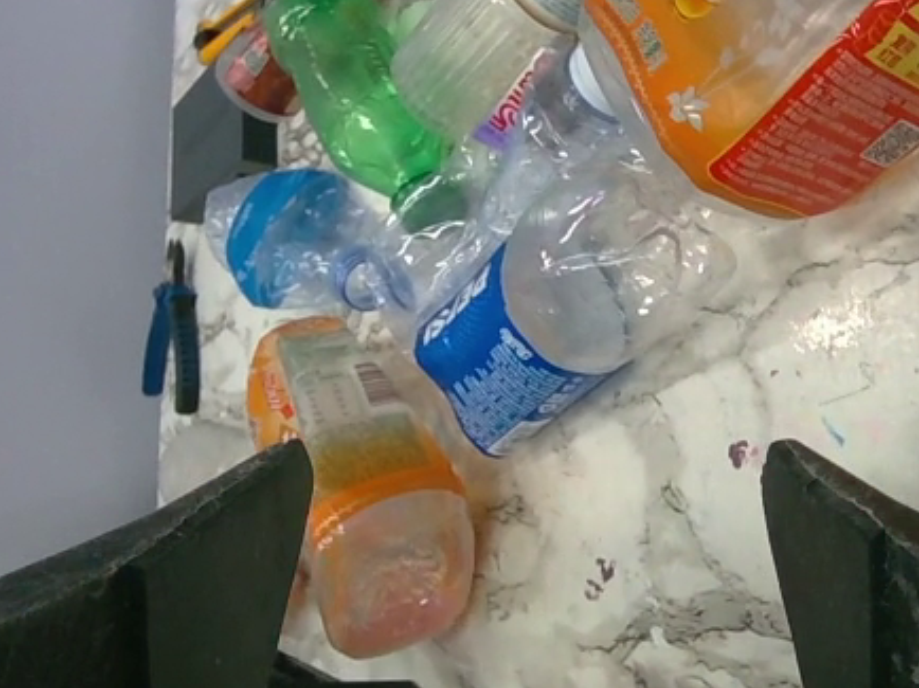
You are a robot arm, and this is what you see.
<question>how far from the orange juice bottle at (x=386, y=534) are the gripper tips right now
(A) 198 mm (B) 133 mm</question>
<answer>A</answer>
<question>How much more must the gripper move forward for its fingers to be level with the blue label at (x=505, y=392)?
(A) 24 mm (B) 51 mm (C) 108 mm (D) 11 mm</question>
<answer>C</answer>
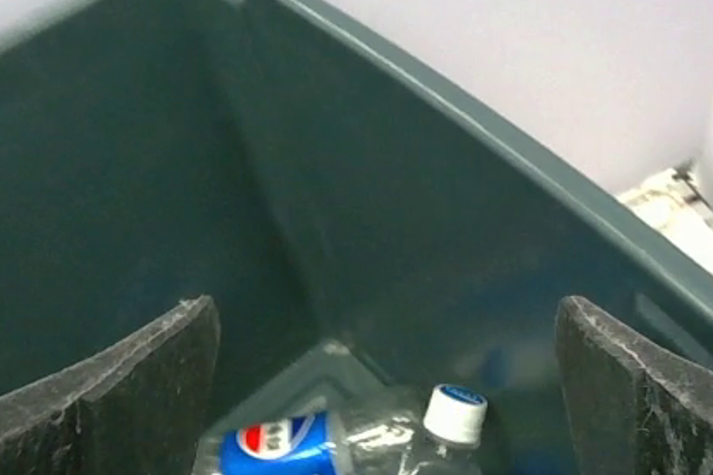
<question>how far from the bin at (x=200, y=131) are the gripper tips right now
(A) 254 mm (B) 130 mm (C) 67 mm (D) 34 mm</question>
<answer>A</answer>
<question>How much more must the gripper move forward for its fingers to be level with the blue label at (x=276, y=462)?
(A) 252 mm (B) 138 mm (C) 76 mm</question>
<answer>C</answer>
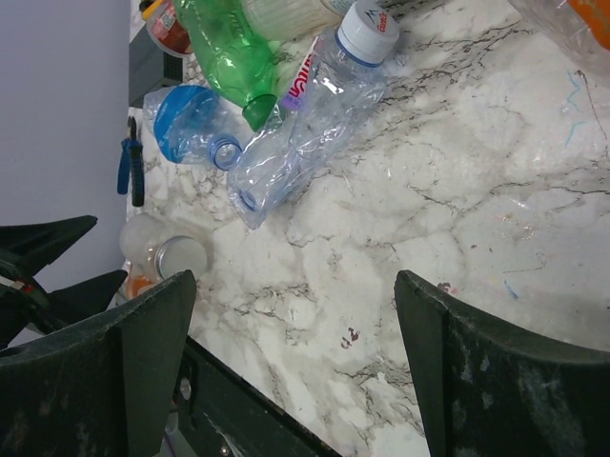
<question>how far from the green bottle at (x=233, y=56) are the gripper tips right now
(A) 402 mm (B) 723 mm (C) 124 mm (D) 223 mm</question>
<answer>D</answer>
